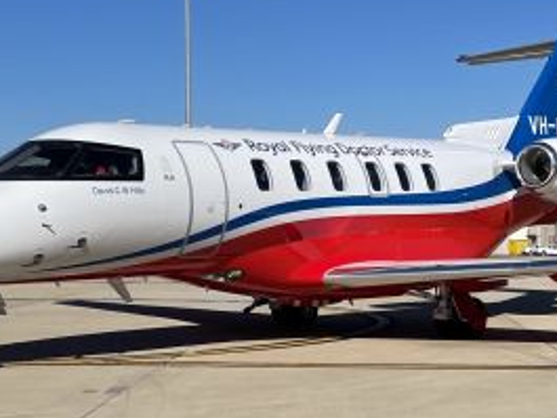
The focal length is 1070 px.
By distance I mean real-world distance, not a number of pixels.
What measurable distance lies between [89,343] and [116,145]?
332 centimetres

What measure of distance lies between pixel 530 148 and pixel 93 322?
27.0 ft

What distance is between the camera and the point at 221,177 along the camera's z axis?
14667 mm

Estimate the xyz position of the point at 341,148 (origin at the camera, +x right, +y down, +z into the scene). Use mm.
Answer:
(1003, -964, 17024)

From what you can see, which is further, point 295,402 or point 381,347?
point 381,347

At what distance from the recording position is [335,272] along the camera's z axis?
15477 millimetres

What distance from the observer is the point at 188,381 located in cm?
1149

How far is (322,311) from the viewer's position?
20644mm

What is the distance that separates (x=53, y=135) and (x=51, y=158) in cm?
51

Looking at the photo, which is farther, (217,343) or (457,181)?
(457,181)

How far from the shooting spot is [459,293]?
1588 cm

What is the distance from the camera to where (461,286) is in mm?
15877

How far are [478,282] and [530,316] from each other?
4.32 meters

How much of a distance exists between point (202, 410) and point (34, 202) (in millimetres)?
3990

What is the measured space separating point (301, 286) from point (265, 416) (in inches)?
241

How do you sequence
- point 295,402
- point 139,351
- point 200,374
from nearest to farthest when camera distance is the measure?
point 295,402 < point 200,374 < point 139,351

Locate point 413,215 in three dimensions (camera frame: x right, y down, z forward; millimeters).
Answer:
(2198, 98, 17434)

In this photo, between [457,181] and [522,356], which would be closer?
[522,356]

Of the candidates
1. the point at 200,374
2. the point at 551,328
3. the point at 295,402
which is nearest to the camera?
the point at 295,402

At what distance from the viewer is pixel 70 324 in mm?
18875

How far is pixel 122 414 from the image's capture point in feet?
31.1

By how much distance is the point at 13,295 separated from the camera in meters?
28.2

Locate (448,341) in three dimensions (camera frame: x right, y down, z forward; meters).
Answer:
(2.50, 1.95, 15.52)
